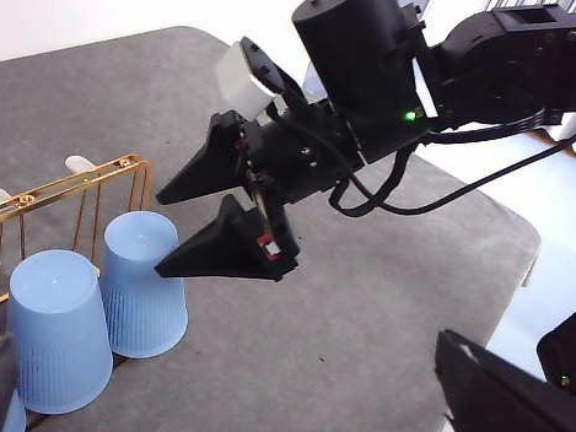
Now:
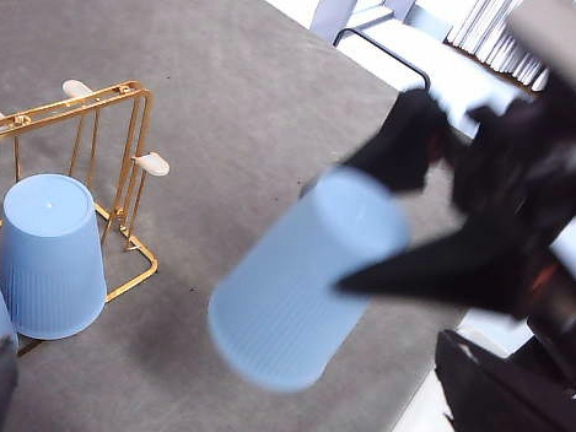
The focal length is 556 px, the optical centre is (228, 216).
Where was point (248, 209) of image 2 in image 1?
hidden
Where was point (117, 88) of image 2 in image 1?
[117, 162]
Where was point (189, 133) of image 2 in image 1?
hidden
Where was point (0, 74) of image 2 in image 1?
[5, 148]
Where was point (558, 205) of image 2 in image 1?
moved
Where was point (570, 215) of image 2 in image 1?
moved
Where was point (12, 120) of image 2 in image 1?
[17, 200]
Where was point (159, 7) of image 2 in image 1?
[156, 76]
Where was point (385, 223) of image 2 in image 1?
moved
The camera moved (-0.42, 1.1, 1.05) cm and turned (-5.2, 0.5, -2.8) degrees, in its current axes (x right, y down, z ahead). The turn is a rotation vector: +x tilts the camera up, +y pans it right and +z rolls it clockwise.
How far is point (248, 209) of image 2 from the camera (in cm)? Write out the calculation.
Same point in image 1: hidden, so can't triangulate
Estimated depth ~ 65.7 cm
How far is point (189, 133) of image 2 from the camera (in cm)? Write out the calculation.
Same point in image 1: hidden, so can't triangulate
Estimated depth ~ 72.6 cm
